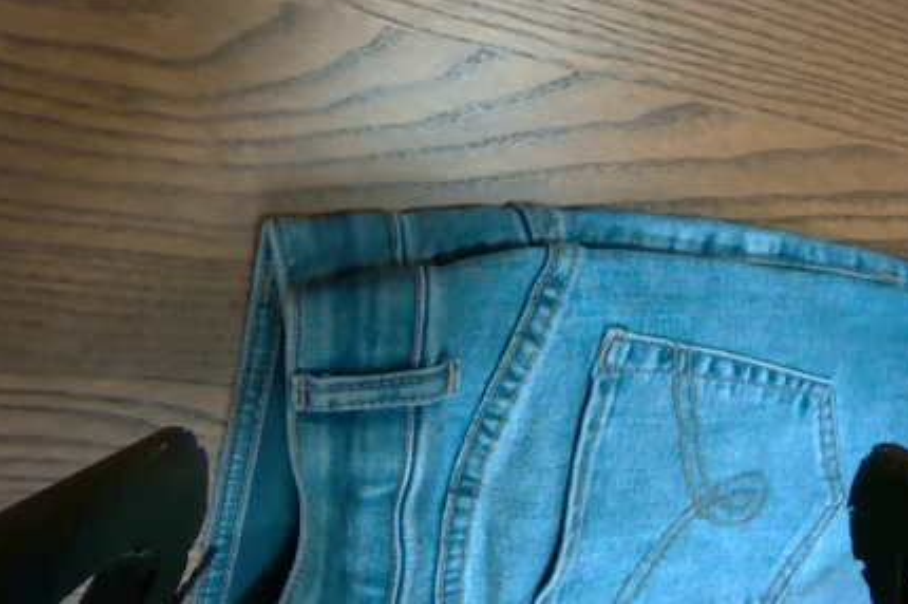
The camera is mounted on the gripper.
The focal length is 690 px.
From the camera's own point of view, is the pocket toward its right or left?
=> right
Suppose another picture is butted against this photo's right edge. Is the pocket nearer that shared border than the opposite edge?
=> yes
